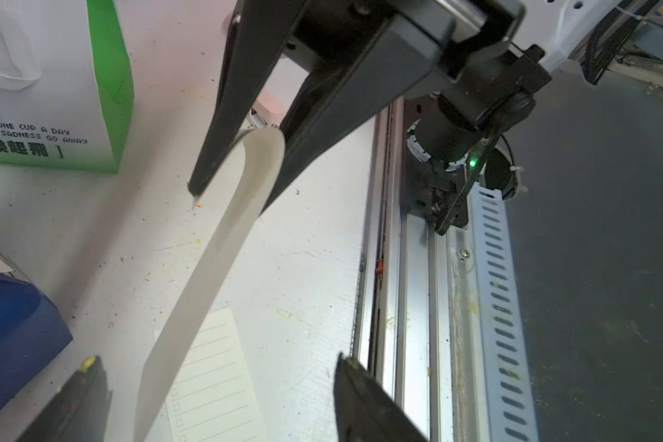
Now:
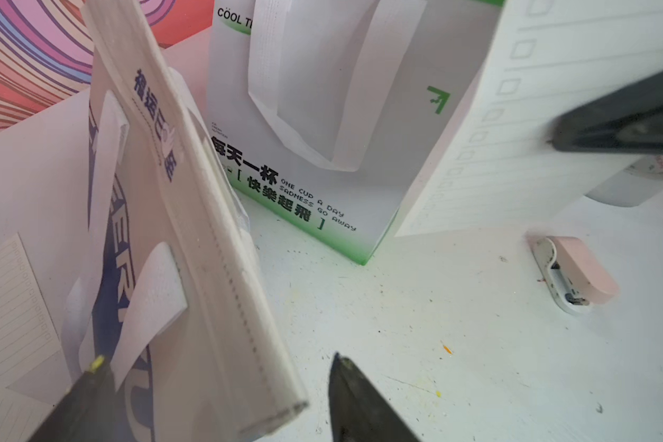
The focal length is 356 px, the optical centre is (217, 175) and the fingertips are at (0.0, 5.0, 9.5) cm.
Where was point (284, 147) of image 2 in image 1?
out of view
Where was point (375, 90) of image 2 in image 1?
out of view
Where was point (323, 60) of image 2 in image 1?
out of view
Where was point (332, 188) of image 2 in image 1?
[42, 108]
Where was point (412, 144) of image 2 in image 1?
[72, 31]
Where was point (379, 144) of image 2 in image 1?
[48, 42]
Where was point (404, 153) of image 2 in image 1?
[72, 43]
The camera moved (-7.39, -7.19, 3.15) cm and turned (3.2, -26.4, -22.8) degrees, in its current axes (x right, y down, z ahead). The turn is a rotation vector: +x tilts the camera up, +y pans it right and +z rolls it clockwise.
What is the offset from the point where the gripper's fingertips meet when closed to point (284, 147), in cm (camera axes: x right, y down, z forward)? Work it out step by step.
In image 1: out of view, so can't triangulate
Depth by eye ≈ 32.2 cm
Right of the camera = (x - centre x) * depth / focal length = (284 - 217) * 32.2 / 356 = 6.1 cm
Down from the camera = (y - centre y) * depth / focal length = (147 - 175) * 32.2 / 356 = -2.5 cm
Offset = (right, down, depth) - fingertips = (6.1, -2.5, 32.2) - (0.0, 5.0, 9.5) = (6.1, -7.5, 22.7) cm
Would the fingertips close on that exact spot? no
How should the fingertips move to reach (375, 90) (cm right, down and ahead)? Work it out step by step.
In image 1: out of view, so can't triangulate
Depth by eye ≈ 23.1 cm
Right of the camera ≈ 10.3 cm
Down from the camera ≈ -5.2 cm
Offset = (right, down, depth) - fingertips = (10.3, -5.2, 23.1) - (0.0, 5.0, 9.5) = (10.3, -10.2, 13.6) cm
Would the fingertips close on that exact spot? no
